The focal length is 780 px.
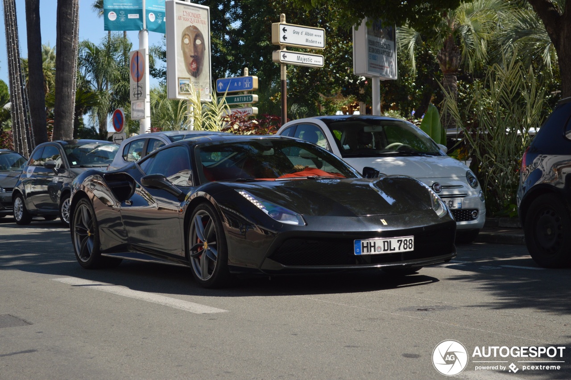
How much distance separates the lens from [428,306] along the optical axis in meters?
5.58

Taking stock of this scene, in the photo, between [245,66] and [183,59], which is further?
[245,66]

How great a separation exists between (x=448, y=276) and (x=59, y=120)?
64.3ft

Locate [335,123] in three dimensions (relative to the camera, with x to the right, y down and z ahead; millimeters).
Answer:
(695, -928, 10930)

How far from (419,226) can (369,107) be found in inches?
911

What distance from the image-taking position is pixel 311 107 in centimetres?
3759

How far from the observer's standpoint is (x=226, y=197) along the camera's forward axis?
20.5 ft

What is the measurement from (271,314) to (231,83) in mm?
18120

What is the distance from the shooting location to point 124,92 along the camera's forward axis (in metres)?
52.5

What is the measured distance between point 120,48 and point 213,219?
49.2m

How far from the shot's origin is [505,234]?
10336 mm

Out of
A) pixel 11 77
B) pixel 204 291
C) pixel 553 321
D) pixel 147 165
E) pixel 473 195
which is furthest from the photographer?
pixel 11 77

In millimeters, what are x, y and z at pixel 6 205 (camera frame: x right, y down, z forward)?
(-6506, 364, 18250)

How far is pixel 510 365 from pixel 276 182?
10.00 feet

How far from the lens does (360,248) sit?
19.4 feet

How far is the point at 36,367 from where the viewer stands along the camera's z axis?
4.25 meters

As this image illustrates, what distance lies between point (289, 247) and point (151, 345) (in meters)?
1.59

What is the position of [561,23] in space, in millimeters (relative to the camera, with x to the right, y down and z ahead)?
(3883, -2336, 11016)

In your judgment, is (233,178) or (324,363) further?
(233,178)

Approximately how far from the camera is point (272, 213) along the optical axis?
596 cm

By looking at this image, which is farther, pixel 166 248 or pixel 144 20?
pixel 144 20

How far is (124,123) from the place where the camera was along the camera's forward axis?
68.1ft

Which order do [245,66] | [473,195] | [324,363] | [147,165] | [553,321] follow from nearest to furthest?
[324,363]
[553,321]
[147,165]
[473,195]
[245,66]
